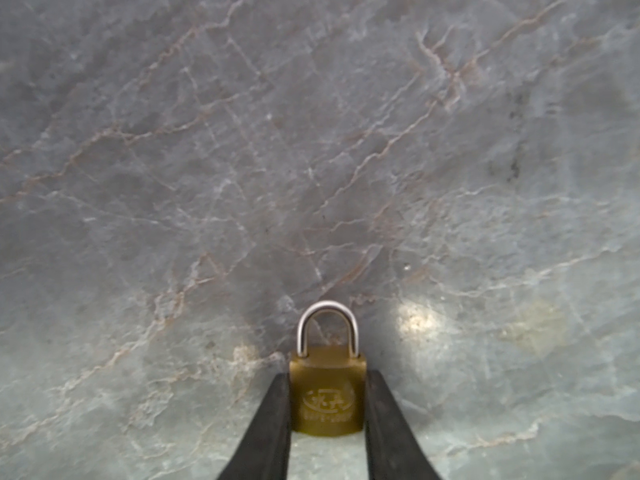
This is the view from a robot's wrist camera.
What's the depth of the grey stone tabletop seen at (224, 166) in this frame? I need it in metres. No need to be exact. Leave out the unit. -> 0.09
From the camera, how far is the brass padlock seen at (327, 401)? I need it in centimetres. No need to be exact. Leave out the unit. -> 9
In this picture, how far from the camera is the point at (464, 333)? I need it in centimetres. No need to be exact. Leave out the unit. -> 9
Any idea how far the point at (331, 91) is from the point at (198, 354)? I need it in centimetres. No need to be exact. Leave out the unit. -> 9
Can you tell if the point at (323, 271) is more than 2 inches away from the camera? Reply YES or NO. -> YES
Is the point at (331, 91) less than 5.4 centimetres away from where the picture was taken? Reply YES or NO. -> NO
